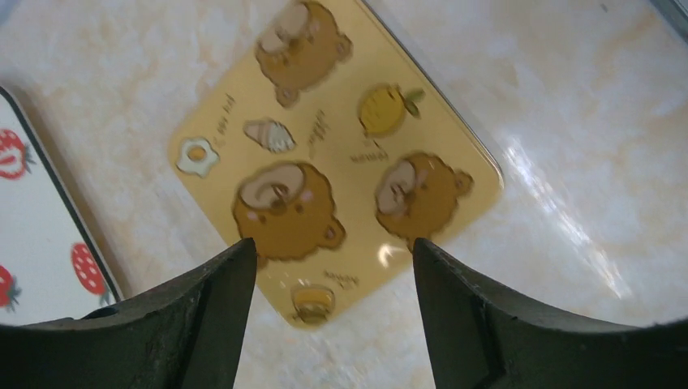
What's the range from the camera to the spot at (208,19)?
The image puts the spot at (208,19) at a depth of 25.5 centimeters.
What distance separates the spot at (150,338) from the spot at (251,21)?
The spot at (150,338) and the spot at (251,21) sit about 23.8 centimeters from each other.
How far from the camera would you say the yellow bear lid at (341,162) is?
By my estimate, the yellow bear lid at (341,162) is 23.1 centimeters from the camera.
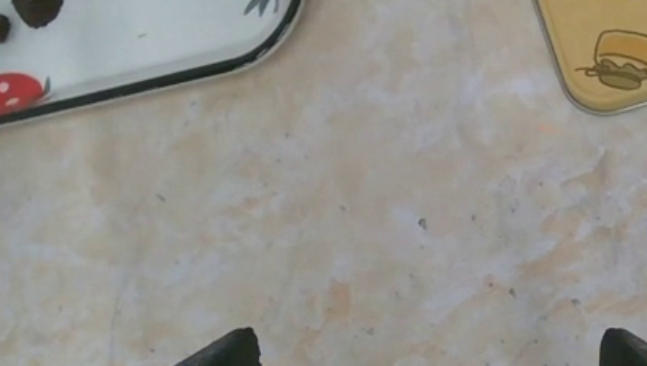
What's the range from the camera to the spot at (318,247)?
The image puts the spot at (318,247) at a depth of 35.8 centimeters.
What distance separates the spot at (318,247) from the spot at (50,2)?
The spot at (318,247) and the spot at (50,2) sit about 24.7 centimeters from each other.
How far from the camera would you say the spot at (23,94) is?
By my estimate, the spot at (23,94) is 47.3 centimeters from the camera.
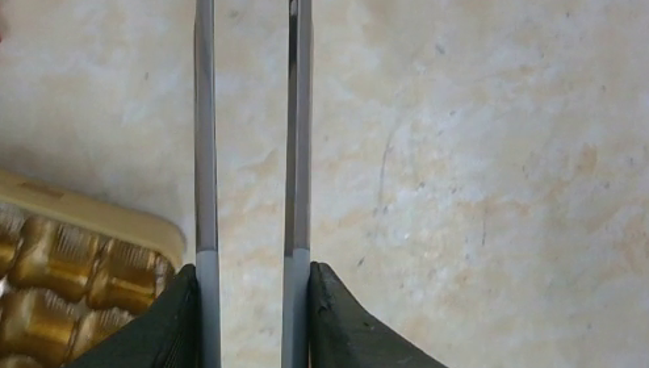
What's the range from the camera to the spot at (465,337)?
The image puts the spot at (465,337) at a depth of 40.6 centimeters.
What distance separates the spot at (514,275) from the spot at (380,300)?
The spot at (514,275) and the spot at (380,300) sit about 9.4 centimeters from each other.
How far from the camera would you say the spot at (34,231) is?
By my estimate, the spot at (34,231) is 30.9 centimeters from the camera.
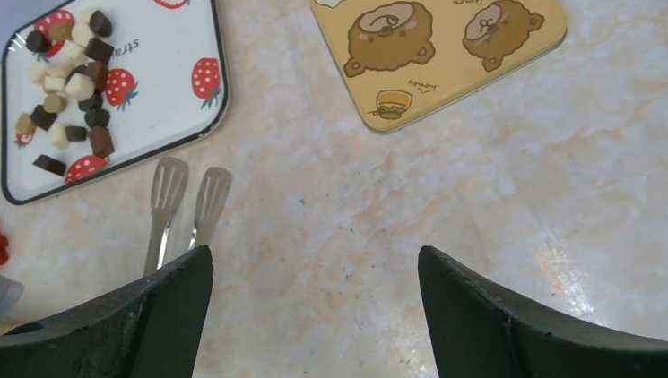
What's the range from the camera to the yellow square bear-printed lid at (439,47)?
The image puts the yellow square bear-printed lid at (439,47) at a depth of 34.5 centimeters.
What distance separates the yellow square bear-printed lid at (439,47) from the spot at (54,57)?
The yellow square bear-printed lid at (439,47) and the spot at (54,57) sit about 51.3 centimeters from each other.
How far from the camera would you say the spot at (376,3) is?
By my estimate, the spot at (376,3) is 37.4 centimeters from the camera.
